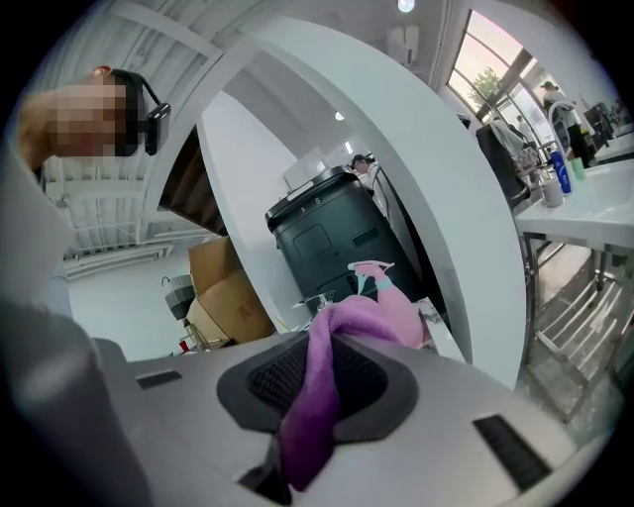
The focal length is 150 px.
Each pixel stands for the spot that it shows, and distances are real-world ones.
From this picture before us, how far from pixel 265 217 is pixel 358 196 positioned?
1.441 ft

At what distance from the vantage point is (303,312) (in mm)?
951

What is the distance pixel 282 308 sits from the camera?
82.3cm

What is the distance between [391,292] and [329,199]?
501 mm

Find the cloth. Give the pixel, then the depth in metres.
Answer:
(322, 391), 0.089 metres

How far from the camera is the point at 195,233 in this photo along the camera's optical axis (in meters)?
2.426

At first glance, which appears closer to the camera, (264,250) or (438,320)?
(438,320)

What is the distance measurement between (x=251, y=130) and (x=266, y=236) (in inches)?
70.22

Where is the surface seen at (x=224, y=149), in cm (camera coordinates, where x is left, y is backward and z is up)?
(77.6, -93.5, 89.4)

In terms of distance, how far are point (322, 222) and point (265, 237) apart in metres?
0.493

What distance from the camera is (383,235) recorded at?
0.618m

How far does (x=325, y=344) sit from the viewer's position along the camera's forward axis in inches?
3.95

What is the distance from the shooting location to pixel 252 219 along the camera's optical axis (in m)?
0.924

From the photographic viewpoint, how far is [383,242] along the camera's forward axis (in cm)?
61.5

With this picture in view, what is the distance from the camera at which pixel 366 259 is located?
0.625 m

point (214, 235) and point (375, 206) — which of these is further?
point (214, 235)

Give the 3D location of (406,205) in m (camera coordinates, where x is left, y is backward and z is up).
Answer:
(-0.302, -0.464, 0.186)

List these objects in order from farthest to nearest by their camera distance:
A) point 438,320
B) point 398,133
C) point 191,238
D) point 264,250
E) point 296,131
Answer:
point 296,131 → point 191,238 → point 264,250 → point 398,133 → point 438,320
